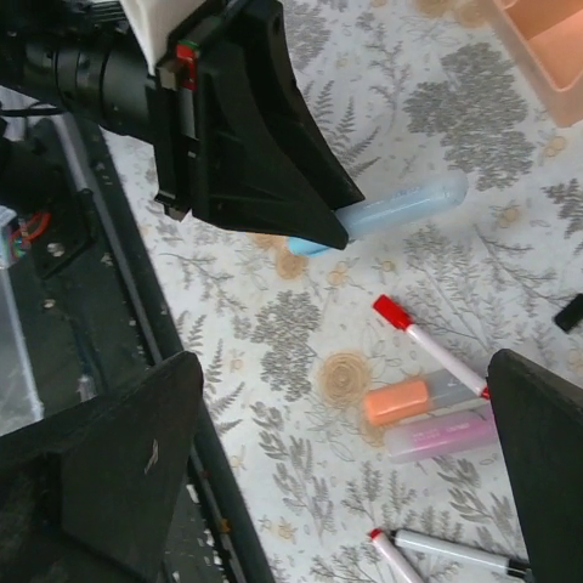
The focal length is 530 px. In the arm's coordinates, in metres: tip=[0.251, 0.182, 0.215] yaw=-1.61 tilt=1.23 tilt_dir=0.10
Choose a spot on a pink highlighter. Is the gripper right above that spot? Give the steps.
Pink highlighter: pixel (458, 431)
Going straight down, the gripper lands at: (469, 423)
Gap right in the picture ≈ -0.008 m
Gap up in the picture ≈ -0.005 m
Picture right, in the arm's axes = (cos(yaw), sin(yaw)) = (cos(-1.61), sin(-1.61)) = (-0.039, -0.999)
Picture up, in the arm's axes = (-sin(yaw), cos(yaw)) = (0.999, -0.039)
Move = gap right × picture right + gap up × picture up = -0.008 × (-0.039, -0.999) + (-0.005) × (0.999, -0.039) = (-0.005, 0.008) m
New position = tip + move = (0.251, 0.182) + (-0.005, 0.008) = (0.246, 0.190) m
Distance to move = √((-0.005)² + 0.008²) = 0.009 m
Lined up (within 0.02 m)? 0.009 < 0.02, so yes
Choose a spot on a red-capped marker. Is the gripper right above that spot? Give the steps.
Red-capped marker: pixel (386, 306)
Going straight down, the gripper lands at: (469, 423)
Gap right in the picture ≈ -0.051 m
Gap up in the picture ≈ 0.081 m
Picture right, in the arm's axes = (cos(yaw), sin(yaw)) = (cos(-1.61), sin(-1.61)) = (-0.039, -0.999)
Picture up, in the arm's axes = (-sin(yaw), cos(yaw)) = (0.999, -0.039)
Move = gap right × picture right + gap up × picture up = -0.051 × (-0.039, -0.999) + 0.081 × (0.999, -0.039) = (0.083, 0.048) m
New position = tip + move = (0.251, 0.182) + (0.083, 0.048) = (0.334, 0.230) m
Distance to move = √(0.083² + 0.048²) = 0.096 m
Lined up (within 0.02 m)? 0.096 ≥ 0.02, so no
